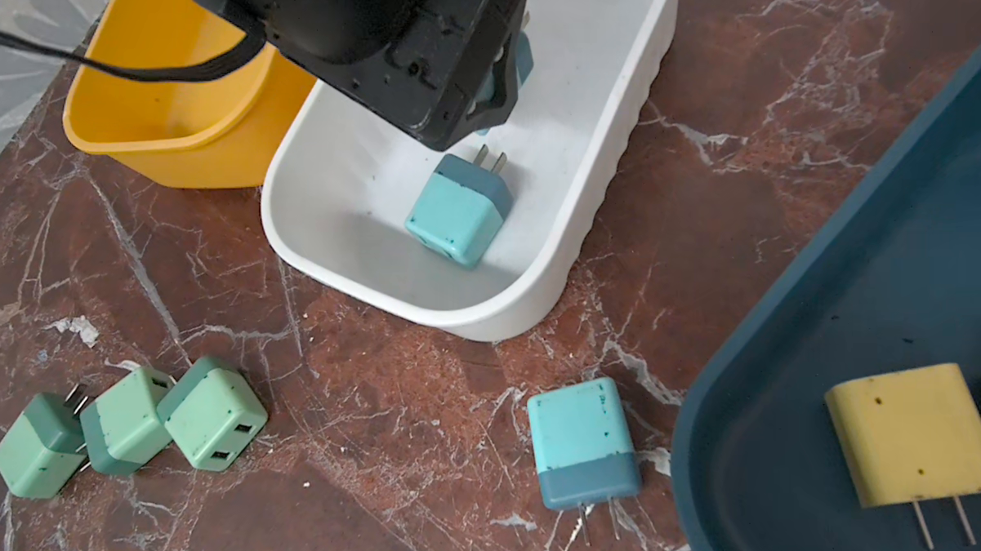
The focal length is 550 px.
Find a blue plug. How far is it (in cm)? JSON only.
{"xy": [465, 199], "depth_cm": 28.7}
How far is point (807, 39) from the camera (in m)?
0.293
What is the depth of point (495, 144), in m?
0.327
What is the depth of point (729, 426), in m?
0.237
